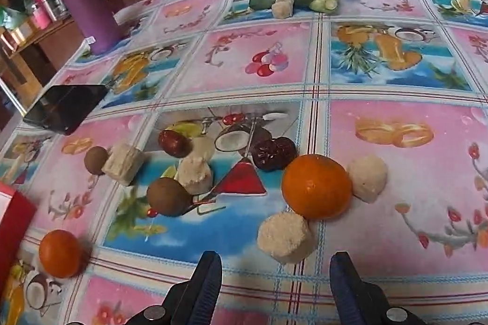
**Between the orange located at [317, 189] and the purple flask located at [101, 33], which is further from where the shot was taken?**
The farther one is the purple flask.

**Jaw opening for the orange located at [317, 189]?**
Something like 0.034 m.

**Not the length, the width: how wide is the beige chunk located at [286, 238]?**
That'd be about 0.025 m.

**the beige chunk located at [286, 238] vs the black phone, which is further away**
The black phone, by depth.

